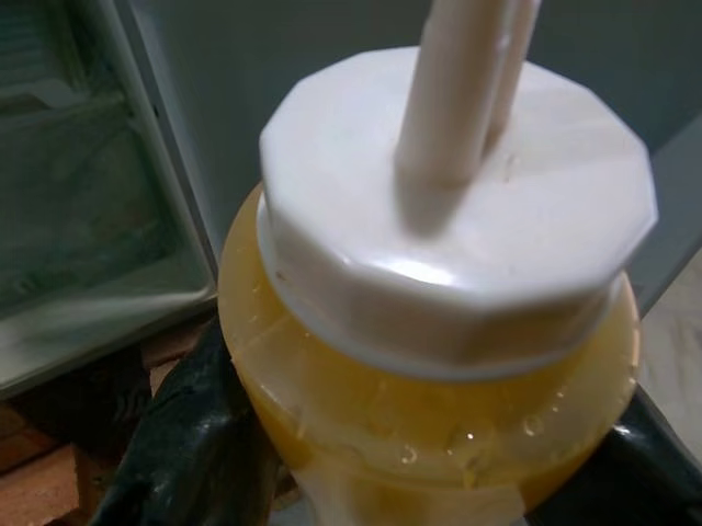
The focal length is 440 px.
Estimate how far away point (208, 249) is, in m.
0.447
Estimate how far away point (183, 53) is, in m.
0.218
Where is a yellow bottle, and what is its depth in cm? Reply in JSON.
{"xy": [432, 340], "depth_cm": 5.5}
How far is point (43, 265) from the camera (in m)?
0.508
